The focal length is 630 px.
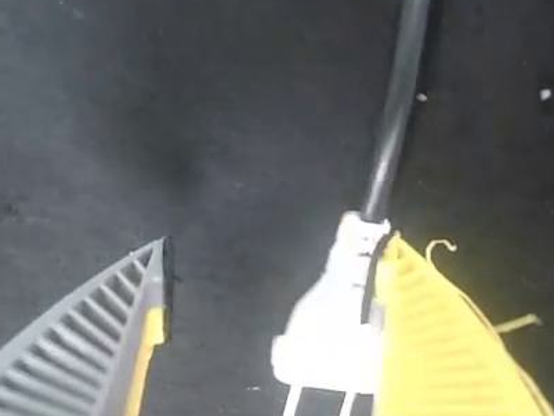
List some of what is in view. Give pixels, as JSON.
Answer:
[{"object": "white two-prong plug", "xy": [333, 325]}, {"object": "black cable", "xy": [409, 44]}]

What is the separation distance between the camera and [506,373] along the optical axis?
0.296 ft

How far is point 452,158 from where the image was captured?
0.12 metres

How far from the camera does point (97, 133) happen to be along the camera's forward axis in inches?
4.46

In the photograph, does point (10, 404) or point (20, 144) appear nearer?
point (10, 404)

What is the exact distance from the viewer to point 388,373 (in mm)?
92

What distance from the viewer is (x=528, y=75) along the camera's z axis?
115 millimetres

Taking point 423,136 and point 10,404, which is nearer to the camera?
point 10,404

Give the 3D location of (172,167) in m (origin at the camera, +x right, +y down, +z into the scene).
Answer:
(-0.020, -0.008, 0.117)

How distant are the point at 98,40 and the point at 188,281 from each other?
51mm

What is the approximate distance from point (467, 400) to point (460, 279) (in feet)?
0.16

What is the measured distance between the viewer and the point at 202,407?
14.3 centimetres

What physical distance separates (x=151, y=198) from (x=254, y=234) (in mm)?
22

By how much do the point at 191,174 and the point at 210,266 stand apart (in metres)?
0.02

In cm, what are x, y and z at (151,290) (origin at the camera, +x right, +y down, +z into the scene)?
(-2.2, 1.5, 11.1)

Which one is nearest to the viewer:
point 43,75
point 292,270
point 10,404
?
point 10,404

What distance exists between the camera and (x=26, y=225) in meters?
0.12

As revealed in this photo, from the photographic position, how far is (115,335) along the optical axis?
0.10 meters
